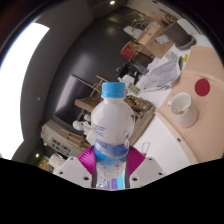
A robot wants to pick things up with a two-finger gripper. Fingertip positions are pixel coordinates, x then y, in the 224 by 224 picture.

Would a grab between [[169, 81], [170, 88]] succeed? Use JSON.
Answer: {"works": true}

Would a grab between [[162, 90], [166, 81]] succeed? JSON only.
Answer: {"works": false, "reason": "misses"}

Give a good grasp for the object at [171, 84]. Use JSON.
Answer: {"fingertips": [[168, 89], [172, 80]]}

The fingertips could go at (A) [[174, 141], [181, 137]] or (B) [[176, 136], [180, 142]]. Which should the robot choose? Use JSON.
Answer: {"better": "A", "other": "slips"}

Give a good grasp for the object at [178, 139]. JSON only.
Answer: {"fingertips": [[174, 143], [181, 135]]}

